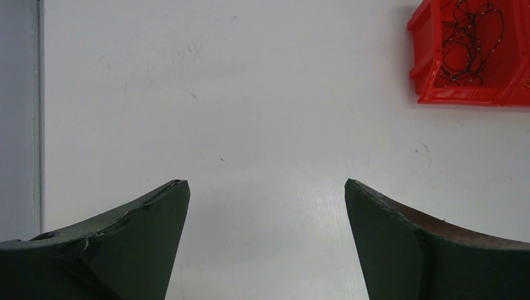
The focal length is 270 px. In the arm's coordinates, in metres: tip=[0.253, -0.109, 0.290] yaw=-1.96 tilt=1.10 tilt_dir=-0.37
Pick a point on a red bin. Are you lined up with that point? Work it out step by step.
Red bin: at (501, 90)
Going straight down, the gripper lands at: (275, 204)
Offset right in the image ≈ 0.328 m
Offset up in the image ≈ 0.158 m
Image right, in the arm's axes = (cos(yaw), sin(yaw)) = (cos(-1.96), sin(-1.96)) = (-0.379, -0.925)
Image up, in the arm's axes = (-sin(yaw), cos(yaw)) = (0.925, -0.379)
Move = offset right * image right + offset up * image up = 0.328 * (-0.379, -0.925) + 0.158 * (0.925, -0.379) = (0.022, -0.363) m
Goal = tip + move = (0.253, -0.109) + (0.022, -0.363) = (0.275, -0.472) m
Distance to move = sqrt(0.022^2 + (-0.363)^2) = 0.364 m
Lined up (within 0.02 m)? 0.364 >= 0.02, so no
